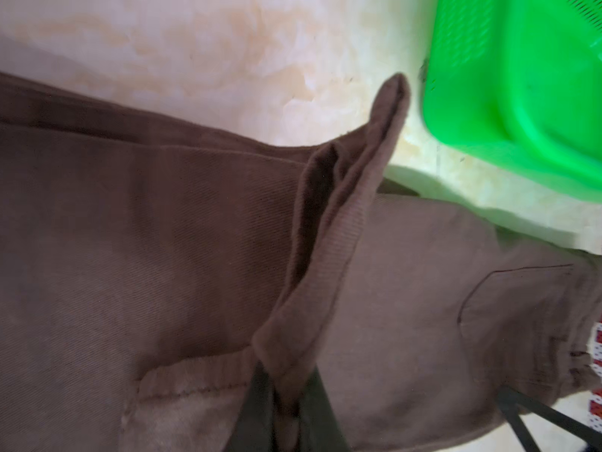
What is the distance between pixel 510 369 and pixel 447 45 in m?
0.319

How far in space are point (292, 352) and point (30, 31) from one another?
0.221 meters

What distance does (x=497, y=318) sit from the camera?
28.6cm

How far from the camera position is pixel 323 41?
8.48 inches

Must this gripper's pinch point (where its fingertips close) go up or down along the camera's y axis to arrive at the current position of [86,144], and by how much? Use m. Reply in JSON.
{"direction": "up", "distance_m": 0.093}

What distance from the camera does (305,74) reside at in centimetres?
21.0

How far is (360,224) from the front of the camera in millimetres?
84

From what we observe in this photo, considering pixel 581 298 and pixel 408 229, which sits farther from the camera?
pixel 581 298

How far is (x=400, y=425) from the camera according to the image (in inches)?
9.21

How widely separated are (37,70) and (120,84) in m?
0.043

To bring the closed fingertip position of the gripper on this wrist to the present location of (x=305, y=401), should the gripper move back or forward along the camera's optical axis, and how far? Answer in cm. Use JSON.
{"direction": "back", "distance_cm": 2.5}

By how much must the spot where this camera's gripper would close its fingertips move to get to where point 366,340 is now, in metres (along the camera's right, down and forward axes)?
(0.061, 0.040, 0.122)

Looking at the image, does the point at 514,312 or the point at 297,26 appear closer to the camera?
the point at 297,26

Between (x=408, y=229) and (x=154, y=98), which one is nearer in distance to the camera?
(x=154, y=98)

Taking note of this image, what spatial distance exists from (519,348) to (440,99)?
10.60 inches

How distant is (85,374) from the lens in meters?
0.131

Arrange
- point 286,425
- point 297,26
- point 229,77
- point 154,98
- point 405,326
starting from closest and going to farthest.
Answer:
point 286,425, point 154,98, point 229,77, point 297,26, point 405,326

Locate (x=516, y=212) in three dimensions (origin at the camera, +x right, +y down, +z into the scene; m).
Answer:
(0.261, -0.016, 0.328)

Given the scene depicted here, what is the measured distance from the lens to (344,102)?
0.226 meters

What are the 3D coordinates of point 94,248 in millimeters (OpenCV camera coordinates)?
(-115, 12, 133)

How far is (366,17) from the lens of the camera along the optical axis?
0.762ft

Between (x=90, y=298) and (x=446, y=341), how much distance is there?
0.294 m

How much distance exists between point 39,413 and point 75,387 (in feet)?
0.060

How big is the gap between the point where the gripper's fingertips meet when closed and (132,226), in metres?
0.113

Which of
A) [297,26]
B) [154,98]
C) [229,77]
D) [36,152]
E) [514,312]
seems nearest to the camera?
[36,152]

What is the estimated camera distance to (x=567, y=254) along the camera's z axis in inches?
11.77

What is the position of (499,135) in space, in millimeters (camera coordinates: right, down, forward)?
(145, -63, 196)
